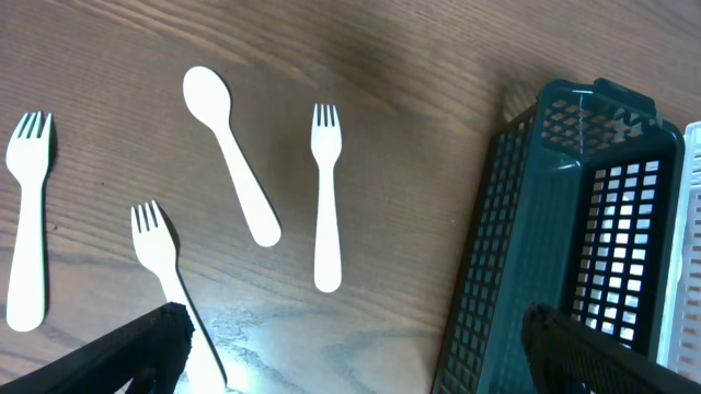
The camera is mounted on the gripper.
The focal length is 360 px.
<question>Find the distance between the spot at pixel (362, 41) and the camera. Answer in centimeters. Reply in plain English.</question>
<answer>In camera coordinates, the spot at pixel (362, 41) has a depth of 32.4 cm.</answer>
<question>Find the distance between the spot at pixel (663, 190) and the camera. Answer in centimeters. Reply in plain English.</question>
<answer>In camera coordinates, the spot at pixel (663, 190) has a depth of 26.9 cm.</answer>
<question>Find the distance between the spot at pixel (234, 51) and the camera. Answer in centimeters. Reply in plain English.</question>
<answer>In camera coordinates, the spot at pixel (234, 51) has a depth of 30.2 cm.</answer>
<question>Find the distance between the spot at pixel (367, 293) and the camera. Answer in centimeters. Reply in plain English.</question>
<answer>In camera coordinates, the spot at pixel (367, 293) has a depth of 30.1 cm.</answer>
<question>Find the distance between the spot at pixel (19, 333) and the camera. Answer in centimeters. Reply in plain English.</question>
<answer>In camera coordinates, the spot at pixel (19, 333) has a depth of 25.2 cm.</answer>
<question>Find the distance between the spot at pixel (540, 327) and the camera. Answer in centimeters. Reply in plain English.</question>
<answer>In camera coordinates, the spot at pixel (540, 327) has a depth of 8.4 cm.</answer>
